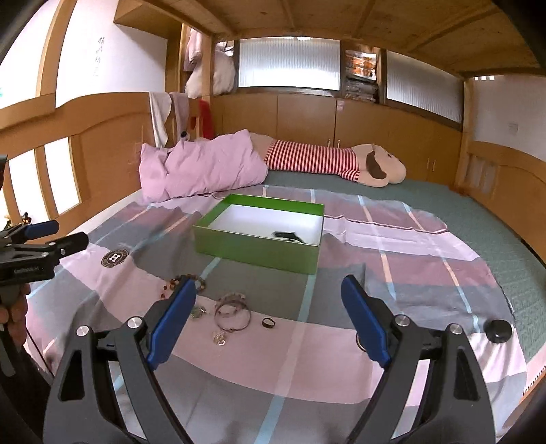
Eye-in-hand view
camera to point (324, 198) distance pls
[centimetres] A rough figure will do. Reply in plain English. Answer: The range from the camera to point (324, 198) is 77 centimetres.
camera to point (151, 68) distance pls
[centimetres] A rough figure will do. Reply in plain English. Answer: The range from the camera to point (151, 68) is 179 centimetres.
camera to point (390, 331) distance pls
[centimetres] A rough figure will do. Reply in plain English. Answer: The range from the camera to point (390, 331) is 7 centimetres.
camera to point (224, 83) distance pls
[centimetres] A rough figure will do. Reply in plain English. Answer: The range from the camera to point (224, 83) is 119 centimetres.
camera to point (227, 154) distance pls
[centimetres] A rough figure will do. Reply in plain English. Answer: The range from the camera to point (227, 154) is 85 centimetres.
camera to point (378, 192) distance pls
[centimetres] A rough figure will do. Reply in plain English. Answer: The range from the camera to point (378, 192) is 89 centimetres.
